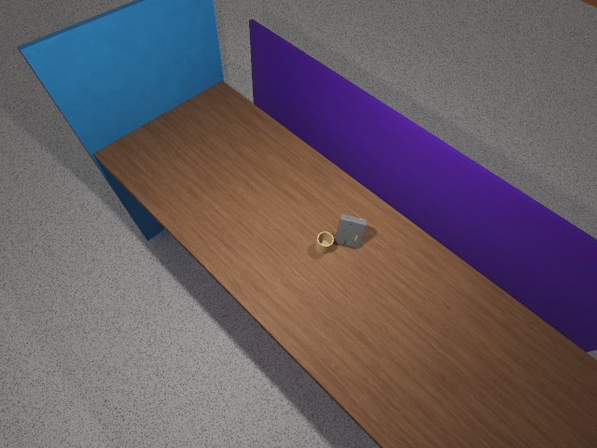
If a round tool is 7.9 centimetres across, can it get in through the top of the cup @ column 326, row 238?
No.

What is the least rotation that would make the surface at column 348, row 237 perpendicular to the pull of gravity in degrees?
71

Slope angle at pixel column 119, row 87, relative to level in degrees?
90

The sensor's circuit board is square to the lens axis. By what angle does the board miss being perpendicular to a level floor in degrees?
60

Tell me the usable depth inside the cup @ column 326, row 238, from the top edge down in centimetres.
5.6

